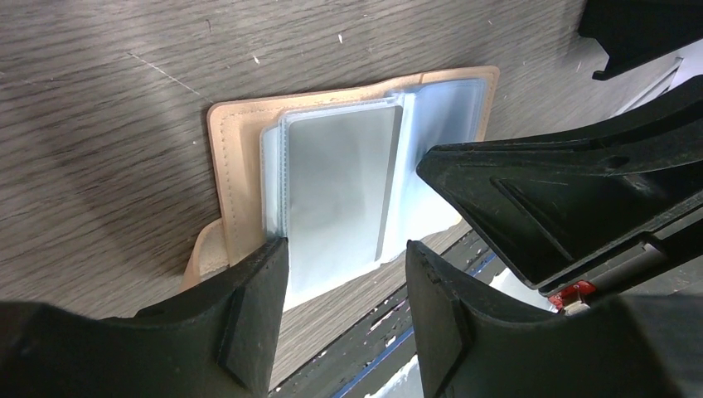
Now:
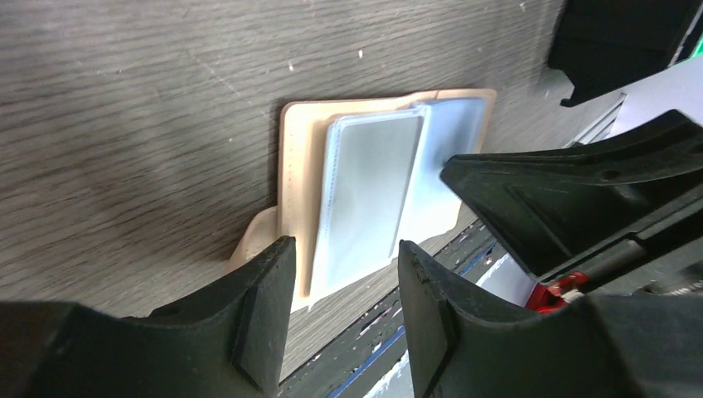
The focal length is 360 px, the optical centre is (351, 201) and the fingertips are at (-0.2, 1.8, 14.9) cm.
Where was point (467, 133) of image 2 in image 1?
[461, 119]
